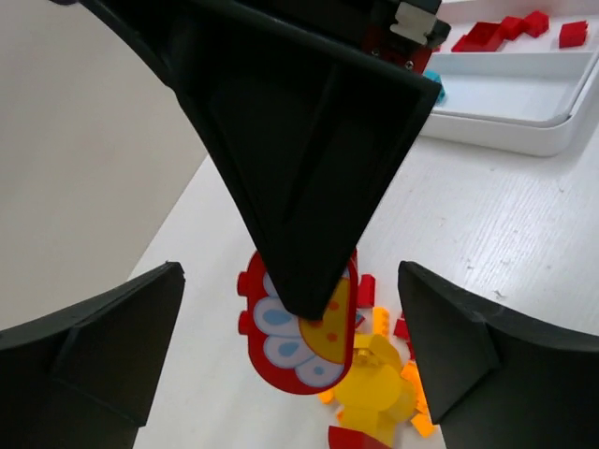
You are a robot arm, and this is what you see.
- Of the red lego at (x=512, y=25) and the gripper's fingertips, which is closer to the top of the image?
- The red lego at (x=512, y=25) is closer to the top edge than the gripper's fingertips.
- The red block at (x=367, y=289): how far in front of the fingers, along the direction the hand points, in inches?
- Approx. 4.0 inches.
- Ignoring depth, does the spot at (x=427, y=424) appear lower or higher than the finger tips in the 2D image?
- The spot at (x=427, y=424) is lower in the 2D image.
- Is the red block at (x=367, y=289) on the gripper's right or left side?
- Hmm, right.
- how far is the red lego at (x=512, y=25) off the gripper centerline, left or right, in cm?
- Probably 23.5 centimetres to the right.
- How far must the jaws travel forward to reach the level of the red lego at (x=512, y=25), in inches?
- Looks like 13.2 inches.
